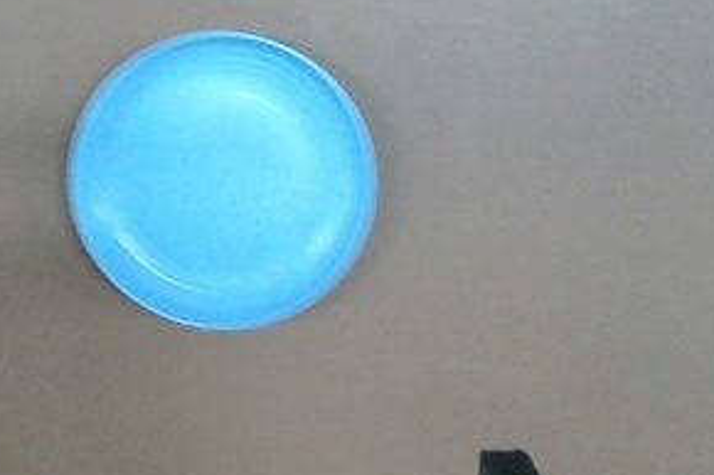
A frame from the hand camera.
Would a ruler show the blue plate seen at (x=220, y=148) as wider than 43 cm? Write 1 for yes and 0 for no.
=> 0
